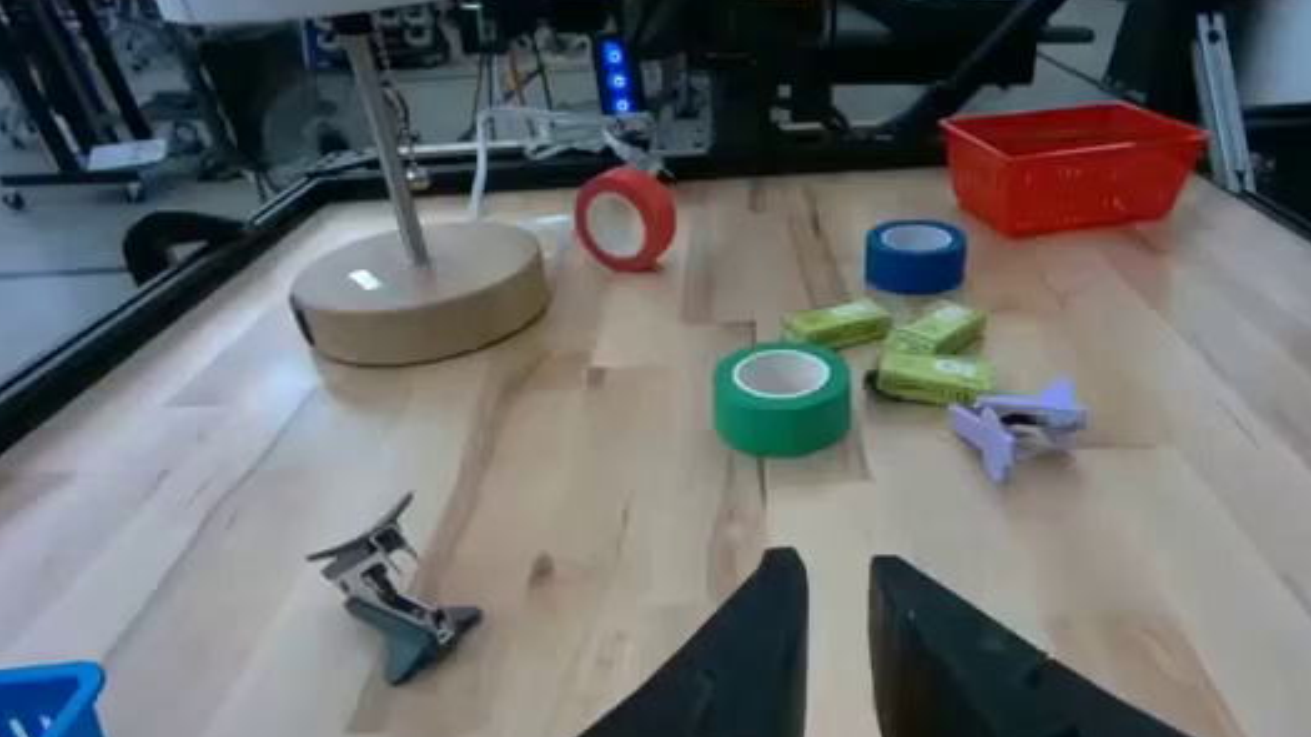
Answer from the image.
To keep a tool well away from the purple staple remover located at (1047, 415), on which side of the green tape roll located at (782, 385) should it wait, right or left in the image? left
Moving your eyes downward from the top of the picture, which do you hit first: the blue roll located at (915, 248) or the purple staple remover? the blue roll
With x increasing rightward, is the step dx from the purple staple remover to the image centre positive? no
